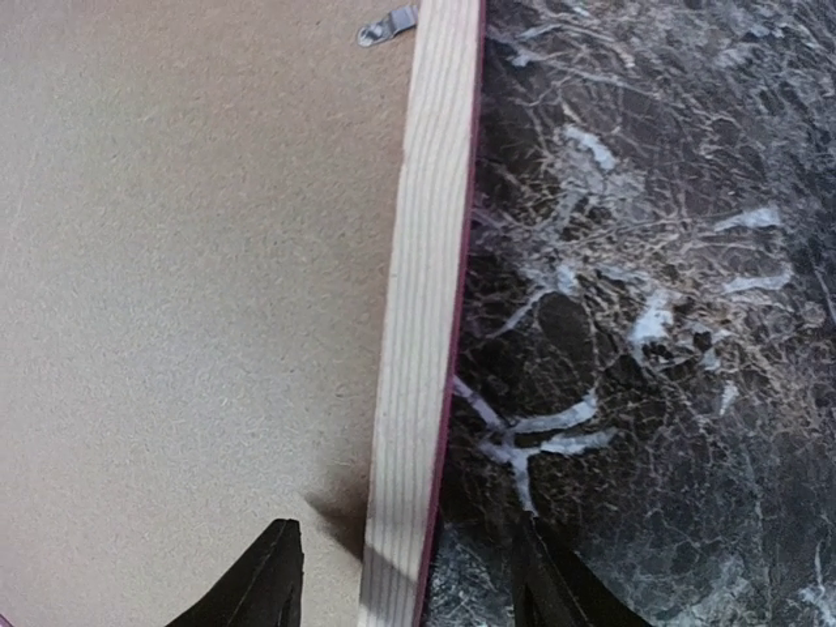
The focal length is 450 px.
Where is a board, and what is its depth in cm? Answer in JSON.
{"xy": [442, 110], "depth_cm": 9.9}
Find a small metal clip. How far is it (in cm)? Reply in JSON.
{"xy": [401, 18], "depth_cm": 10.5}
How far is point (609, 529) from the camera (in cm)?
10.2
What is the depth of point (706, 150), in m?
0.10
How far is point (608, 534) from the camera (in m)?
0.10
